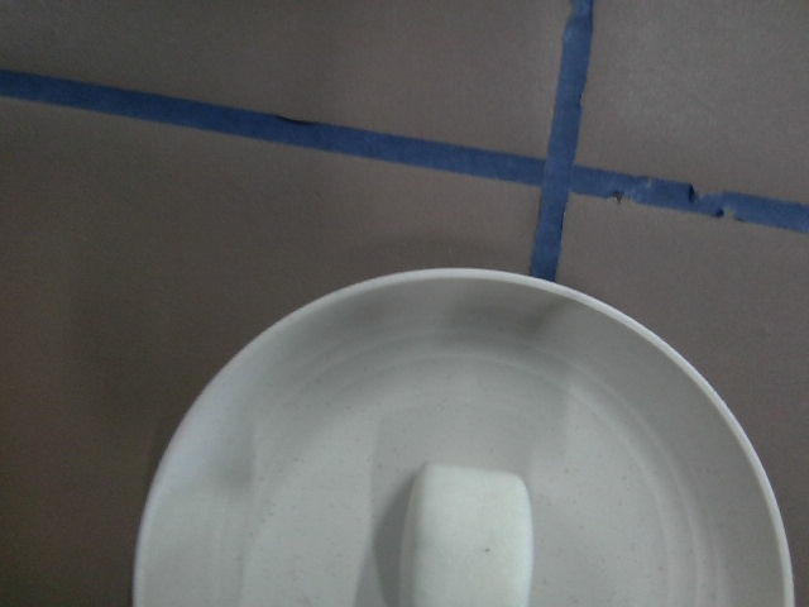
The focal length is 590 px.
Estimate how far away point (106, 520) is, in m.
0.205
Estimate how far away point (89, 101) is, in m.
0.213
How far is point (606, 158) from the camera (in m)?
0.209
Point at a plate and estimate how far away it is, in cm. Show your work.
Pixel: (468, 367)
Edge pixels: (173, 438), (746, 438)
Apparent size = 746 - 173 = 573 px
Physical size ≈ 17.5 cm
Depth = focal length × physical size / apparent size = 590 × 17.5 / 573 = 18.0 cm
